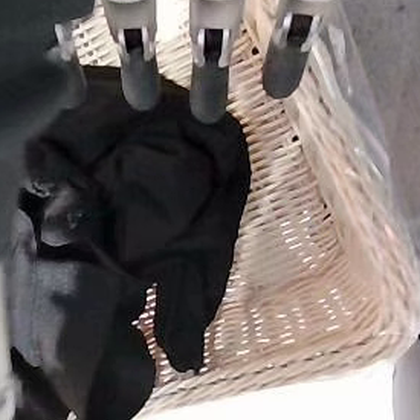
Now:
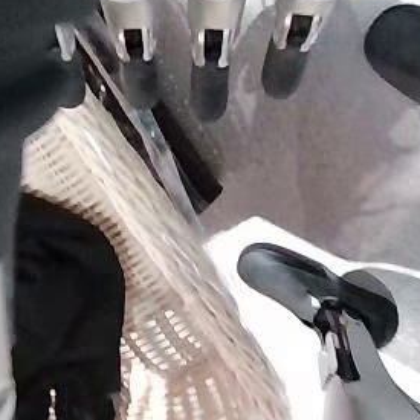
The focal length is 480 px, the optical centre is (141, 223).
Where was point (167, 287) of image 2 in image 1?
[283, 197]
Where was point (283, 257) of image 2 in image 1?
hidden
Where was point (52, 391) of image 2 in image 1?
[158, 278]
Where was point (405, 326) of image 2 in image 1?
out of view
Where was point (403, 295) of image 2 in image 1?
out of view
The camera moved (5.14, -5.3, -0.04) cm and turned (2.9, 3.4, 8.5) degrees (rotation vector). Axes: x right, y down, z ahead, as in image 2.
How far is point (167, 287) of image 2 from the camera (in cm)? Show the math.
In image 1: (283, 197)
Lens distortion: small
Corrected for the turn = (283, 197) rotated by (-2.9, -3.4, -8.5) degrees = (249, 203)
Shift in y = 203 - 287 = -84 px
Pixels from centre = 203 - 223 = -20 px
Depth = (focal length * move down - pixels from centre * move ahead) / shift = (480 * (-5.3) - (-20) * (-0.04)) / (-84) = (-2544 - 0.8) / (-84) = -2544.8 / (-84) = 30.3 cm
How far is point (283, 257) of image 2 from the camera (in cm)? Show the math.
In image 1: hidden, so can't triangulate
Estimated depth: about 59.1 cm
